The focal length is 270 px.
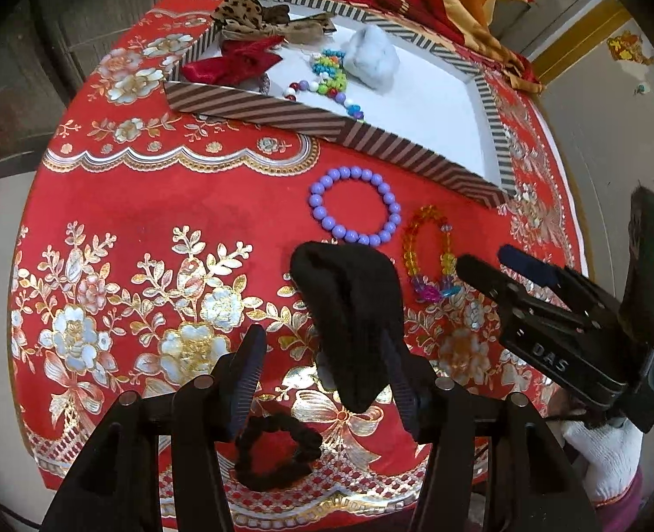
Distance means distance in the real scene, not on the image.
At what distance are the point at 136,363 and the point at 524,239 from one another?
395 mm

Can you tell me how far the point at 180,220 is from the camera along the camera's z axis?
162 mm

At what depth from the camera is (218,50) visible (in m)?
0.191

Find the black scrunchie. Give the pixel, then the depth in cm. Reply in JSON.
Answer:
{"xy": [278, 449], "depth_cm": 14.8}

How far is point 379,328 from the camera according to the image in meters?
0.139

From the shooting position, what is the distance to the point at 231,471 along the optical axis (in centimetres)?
13.7

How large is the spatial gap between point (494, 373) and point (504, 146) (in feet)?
0.793

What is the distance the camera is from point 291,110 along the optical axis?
0.168 m

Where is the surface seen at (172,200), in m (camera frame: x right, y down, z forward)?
(-0.109, -0.047, 0.162)

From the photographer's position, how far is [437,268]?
0.684ft

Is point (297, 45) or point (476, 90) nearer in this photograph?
point (297, 45)

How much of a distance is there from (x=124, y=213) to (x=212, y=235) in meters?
0.075

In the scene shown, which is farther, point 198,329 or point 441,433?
point 198,329

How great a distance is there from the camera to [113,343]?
133mm

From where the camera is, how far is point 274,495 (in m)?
0.140

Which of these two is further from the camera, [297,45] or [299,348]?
[297,45]

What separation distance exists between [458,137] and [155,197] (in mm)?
303

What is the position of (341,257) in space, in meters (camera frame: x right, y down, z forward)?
(0.008, -0.005, 0.143)
